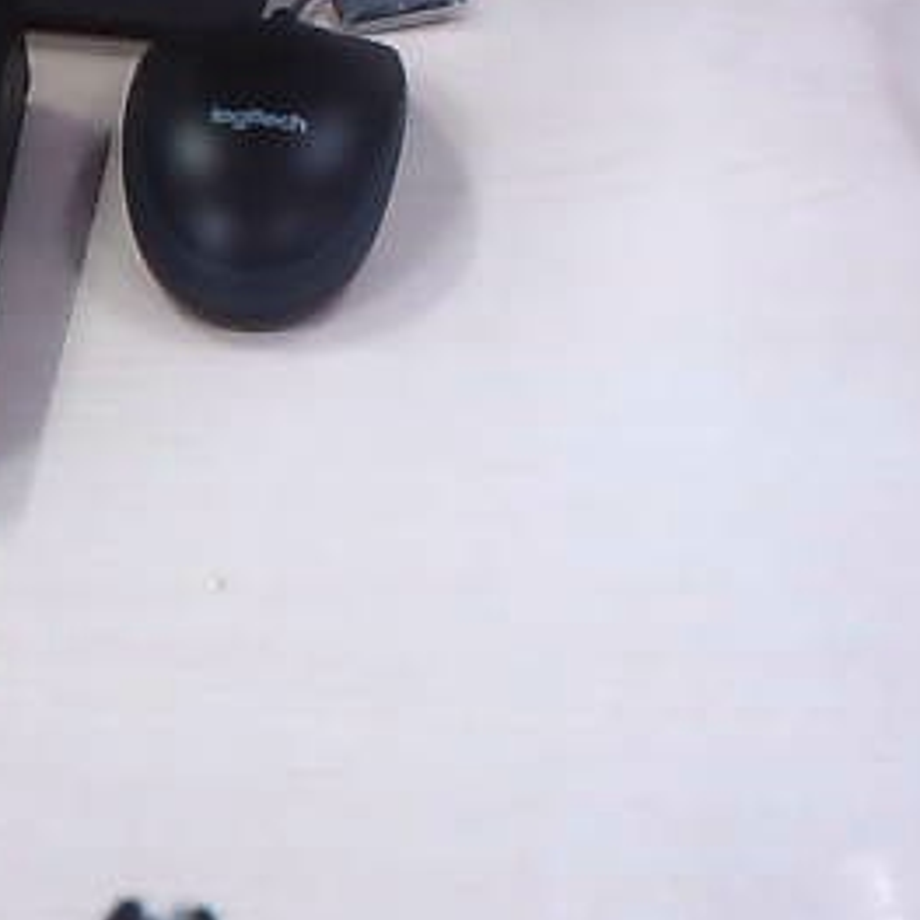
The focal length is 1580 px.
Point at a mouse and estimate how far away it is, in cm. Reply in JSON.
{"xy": [260, 166], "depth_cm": 32.1}
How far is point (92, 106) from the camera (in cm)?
39.3
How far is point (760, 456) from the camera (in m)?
0.307
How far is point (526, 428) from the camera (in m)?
0.309
